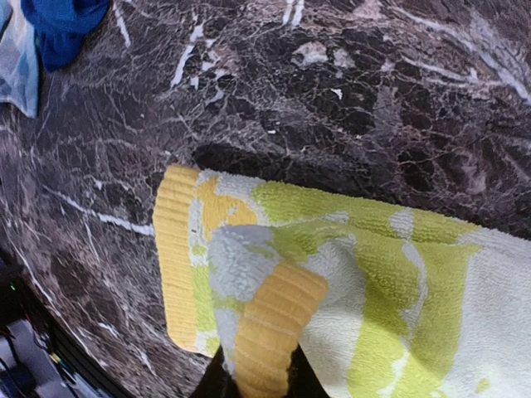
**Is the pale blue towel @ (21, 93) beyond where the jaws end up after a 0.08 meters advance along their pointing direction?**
Yes

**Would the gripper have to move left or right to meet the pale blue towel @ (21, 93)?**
I'd say left.

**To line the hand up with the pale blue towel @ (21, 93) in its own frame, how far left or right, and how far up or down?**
It's 0.250 meters to the left and 0.097 meters up in the gripper's frame.

